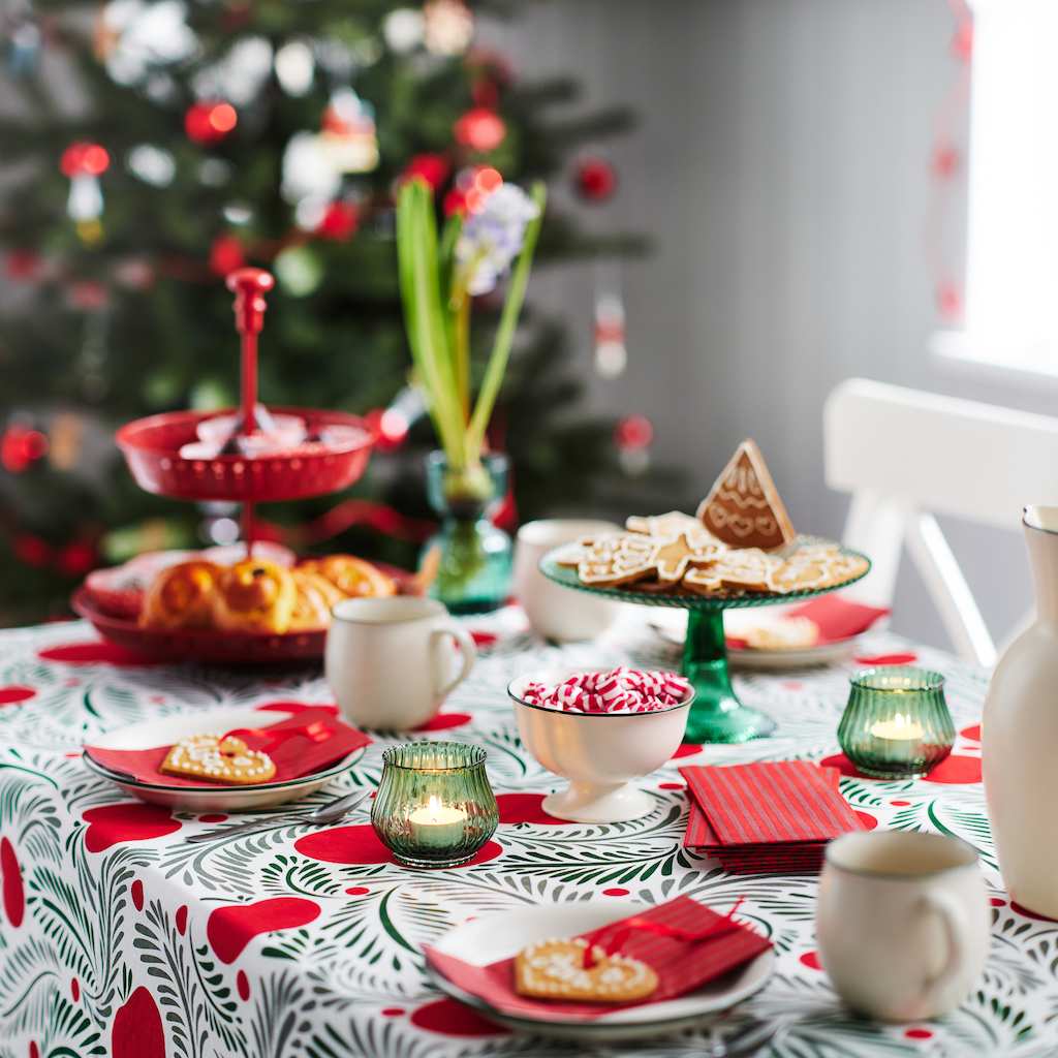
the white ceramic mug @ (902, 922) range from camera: 1.1 meters
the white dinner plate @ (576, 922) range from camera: 1.2 meters
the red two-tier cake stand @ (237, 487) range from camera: 1.7 meters
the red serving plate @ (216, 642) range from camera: 1.7 meters
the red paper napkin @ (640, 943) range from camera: 1.2 meters
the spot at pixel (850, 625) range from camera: 1.8 meters
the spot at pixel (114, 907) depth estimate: 1.3 meters
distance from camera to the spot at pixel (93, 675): 1.7 meters
